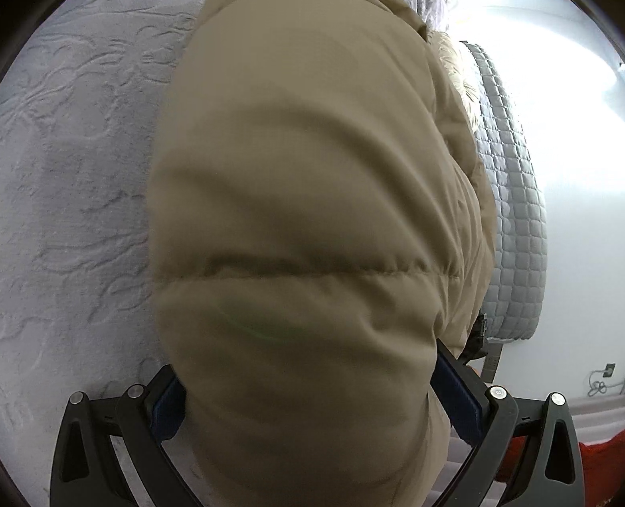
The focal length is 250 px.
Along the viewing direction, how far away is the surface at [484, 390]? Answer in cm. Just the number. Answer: 5.9
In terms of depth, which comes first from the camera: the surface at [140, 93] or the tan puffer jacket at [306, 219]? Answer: tan puffer jacket at [306, 219]
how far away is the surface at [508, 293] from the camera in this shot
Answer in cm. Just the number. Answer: 79.4
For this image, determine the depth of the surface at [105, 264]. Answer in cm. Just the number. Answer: 8.2
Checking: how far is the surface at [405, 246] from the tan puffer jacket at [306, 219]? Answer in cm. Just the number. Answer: 2.9
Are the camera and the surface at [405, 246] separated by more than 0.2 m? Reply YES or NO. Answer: NO.
